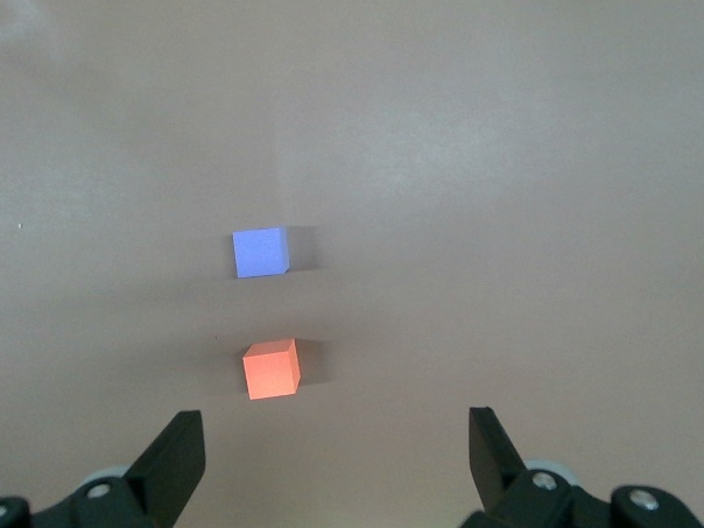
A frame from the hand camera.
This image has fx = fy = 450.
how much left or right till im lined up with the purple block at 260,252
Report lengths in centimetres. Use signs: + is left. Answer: +12.1
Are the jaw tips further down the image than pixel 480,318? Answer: yes
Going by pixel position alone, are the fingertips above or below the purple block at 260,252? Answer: below
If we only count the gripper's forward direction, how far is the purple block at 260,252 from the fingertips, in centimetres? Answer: 41.8
